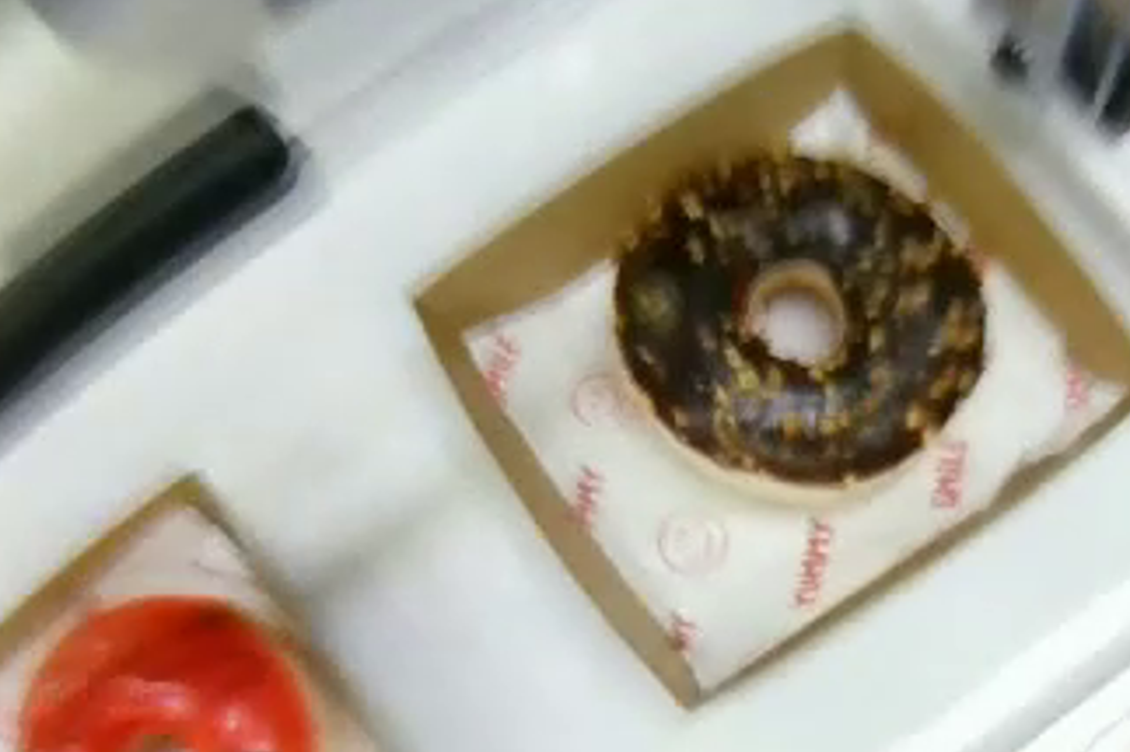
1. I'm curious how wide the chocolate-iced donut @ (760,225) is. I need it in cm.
Roughly 8.8 cm.
